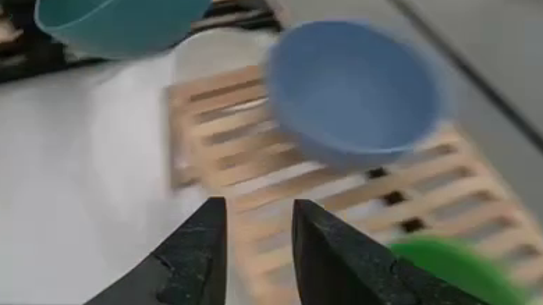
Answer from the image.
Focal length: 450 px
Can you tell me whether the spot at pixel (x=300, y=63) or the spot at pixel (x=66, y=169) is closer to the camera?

The spot at pixel (x=300, y=63).

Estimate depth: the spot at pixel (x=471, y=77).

198.9 cm.

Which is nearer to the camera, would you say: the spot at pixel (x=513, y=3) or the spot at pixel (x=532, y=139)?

The spot at pixel (x=532, y=139).

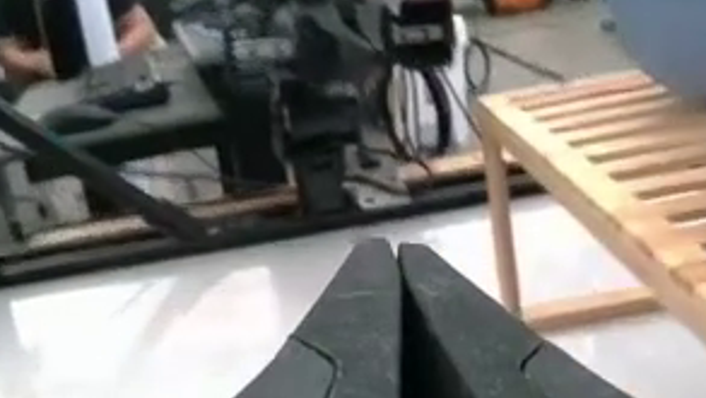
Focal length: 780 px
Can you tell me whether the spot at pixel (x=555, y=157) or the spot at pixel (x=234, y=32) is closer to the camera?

The spot at pixel (x=555, y=157).

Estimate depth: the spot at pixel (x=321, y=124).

78.4 cm.

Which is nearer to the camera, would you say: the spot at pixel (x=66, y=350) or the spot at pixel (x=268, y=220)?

The spot at pixel (x=66, y=350).

